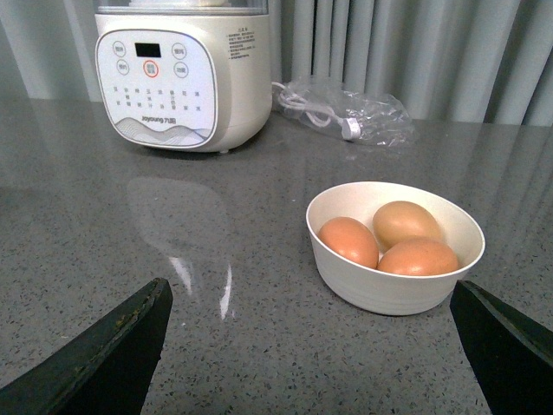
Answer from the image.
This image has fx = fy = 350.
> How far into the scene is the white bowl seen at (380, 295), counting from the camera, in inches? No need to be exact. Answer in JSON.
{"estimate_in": 8}
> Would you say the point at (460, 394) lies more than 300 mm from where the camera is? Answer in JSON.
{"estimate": false}
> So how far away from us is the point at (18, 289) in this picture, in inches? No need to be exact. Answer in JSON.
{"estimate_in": 10}
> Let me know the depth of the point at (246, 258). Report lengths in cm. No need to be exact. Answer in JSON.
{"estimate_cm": 28}
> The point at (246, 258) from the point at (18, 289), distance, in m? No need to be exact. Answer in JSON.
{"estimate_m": 0.17}
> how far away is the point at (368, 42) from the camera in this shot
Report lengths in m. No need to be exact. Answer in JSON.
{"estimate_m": 0.58}
